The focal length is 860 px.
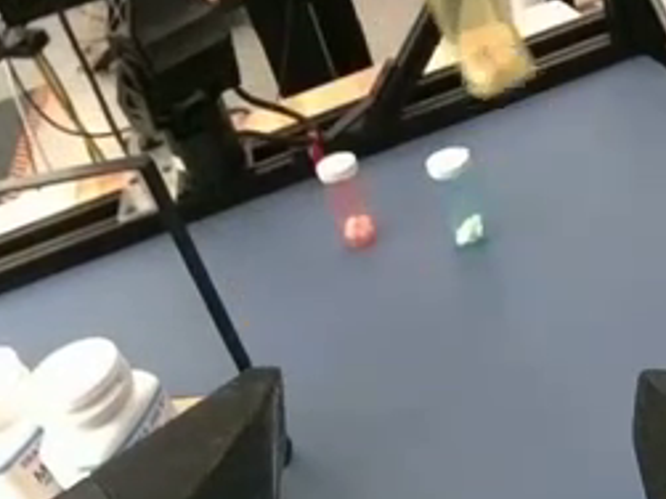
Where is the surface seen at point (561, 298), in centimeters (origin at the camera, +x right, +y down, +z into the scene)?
(13.1, 2.8, 48.4)

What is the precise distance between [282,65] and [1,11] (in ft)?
1.18

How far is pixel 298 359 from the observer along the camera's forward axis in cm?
51.6

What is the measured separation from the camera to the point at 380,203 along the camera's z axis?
636 mm

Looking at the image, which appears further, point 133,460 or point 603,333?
point 603,333

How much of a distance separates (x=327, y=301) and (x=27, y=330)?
24.5 cm

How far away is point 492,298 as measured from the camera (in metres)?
0.50

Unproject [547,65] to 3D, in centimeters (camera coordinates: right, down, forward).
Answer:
(17.6, -15.0, 69.2)

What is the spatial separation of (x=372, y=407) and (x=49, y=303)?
1.053 ft

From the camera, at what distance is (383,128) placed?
2.279 ft

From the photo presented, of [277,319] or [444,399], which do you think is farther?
[277,319]

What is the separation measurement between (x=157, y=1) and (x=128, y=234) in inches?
7.67

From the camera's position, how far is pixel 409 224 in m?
0.60

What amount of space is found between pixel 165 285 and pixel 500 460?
31.9cm

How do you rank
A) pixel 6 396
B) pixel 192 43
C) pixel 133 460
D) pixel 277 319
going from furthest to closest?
pixel 192 43 > pixel 277 319 > pixel 6 396 > pixel 133 460

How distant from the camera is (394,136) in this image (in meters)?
0.70

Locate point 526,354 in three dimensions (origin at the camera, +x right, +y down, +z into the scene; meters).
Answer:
(0.105, 0.057, 0.457)

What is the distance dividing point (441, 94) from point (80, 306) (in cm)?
33.0

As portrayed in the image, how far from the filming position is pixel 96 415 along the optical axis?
327 mm

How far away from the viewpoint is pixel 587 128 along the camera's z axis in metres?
0.63

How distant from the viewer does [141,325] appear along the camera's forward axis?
0.61 metres

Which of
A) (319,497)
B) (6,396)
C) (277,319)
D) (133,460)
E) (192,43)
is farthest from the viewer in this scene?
(192,43)

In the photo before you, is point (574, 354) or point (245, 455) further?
point (574, 354)
